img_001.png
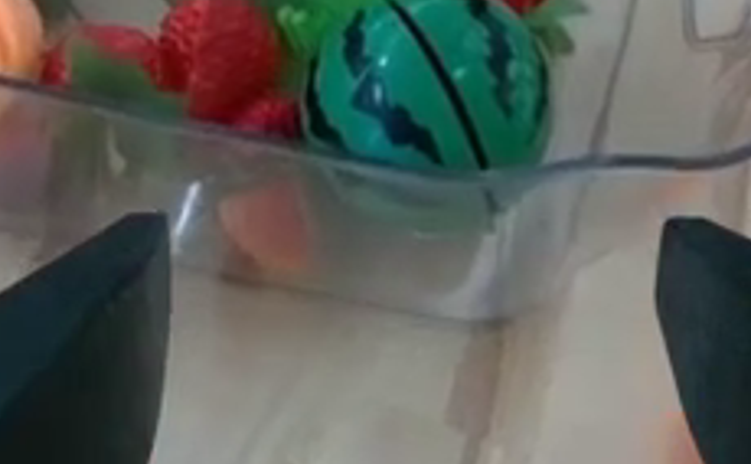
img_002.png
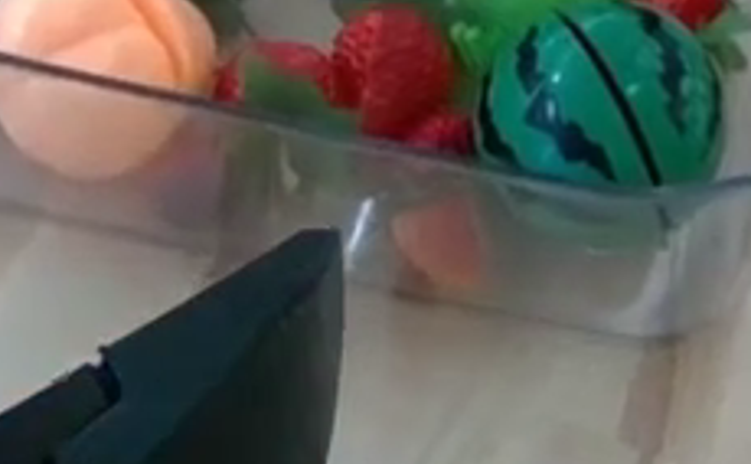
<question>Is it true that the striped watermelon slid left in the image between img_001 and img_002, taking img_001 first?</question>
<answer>no</answer>
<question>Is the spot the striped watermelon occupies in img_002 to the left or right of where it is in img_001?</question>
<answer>right</answer>
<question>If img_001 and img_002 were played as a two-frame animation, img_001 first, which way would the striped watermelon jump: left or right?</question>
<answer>right</answer>
